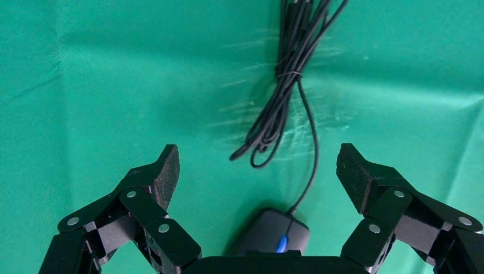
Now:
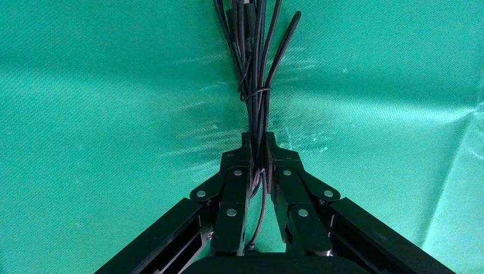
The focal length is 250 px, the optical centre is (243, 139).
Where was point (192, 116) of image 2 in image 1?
[233, 93]
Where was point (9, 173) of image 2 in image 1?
[85, 134]
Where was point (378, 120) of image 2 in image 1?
[395, 103]
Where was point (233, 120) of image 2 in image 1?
[268, 97]
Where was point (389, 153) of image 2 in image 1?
[405, 134]
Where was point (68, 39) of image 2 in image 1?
[140, 25]
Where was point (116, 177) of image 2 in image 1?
[168, 143]
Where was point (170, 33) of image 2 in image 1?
[220, 22]
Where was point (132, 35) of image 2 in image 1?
[190, 22]
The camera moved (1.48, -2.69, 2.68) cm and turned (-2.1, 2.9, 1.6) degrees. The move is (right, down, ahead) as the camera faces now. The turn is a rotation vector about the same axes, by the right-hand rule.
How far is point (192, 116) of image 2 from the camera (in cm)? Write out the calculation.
Match in image 1: (233, 93)
Lens distortion: small
With the camera's turn undone = (233, 93) rotated by (2.1, -2.9, -1.6) degrees = (219, 84)
Shift in y = 84 - 116 = -32 px
Pixels from centre = 84 - 139 = -55 px
Depth = (focal length * move down - pixels from centre * move ahead) / shift = (250 * (-2.69) - (-55) * 2.68) / (-32) = (-672.5 - (-147.4)) / (-32) = -525.1 / (-32) = 16.4 cm
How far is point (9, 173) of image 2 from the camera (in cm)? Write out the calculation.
Match in image 1: (85, 134)
Lens distortion: small
With the camera's turn undone = (85, 134) rotated by (2.1, -2.9, -1.6) degrees = (66, 129)
Shift in x = 66 - 9 = 57 px
Pixels from centre = 66 - 243 = -177 px
Depth = (focal length * move right - pixels from centre * move ahead) / shift = (250 * 1.48 - (-177) * 2.68) / 57 = (370 - (-474.36)) / 57 = 844.36 / 57 = 14.8 cm
